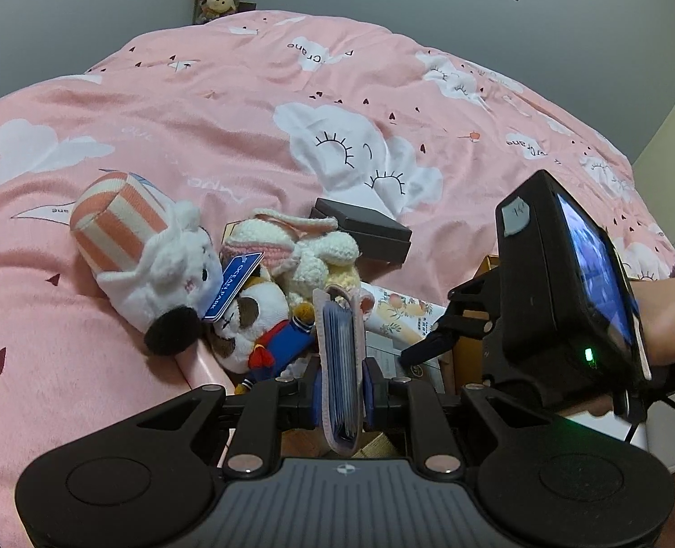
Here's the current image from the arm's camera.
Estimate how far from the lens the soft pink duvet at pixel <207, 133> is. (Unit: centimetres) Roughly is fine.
About 34 centimetres
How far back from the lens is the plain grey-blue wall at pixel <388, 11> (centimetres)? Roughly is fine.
About 155 centimetres
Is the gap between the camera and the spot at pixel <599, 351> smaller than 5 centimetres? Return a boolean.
False
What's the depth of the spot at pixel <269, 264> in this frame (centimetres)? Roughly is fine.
About 24 centimetres
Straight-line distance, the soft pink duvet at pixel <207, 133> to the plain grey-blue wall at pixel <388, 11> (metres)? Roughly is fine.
About 1.91 metres
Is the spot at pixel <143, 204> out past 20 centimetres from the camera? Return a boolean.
False
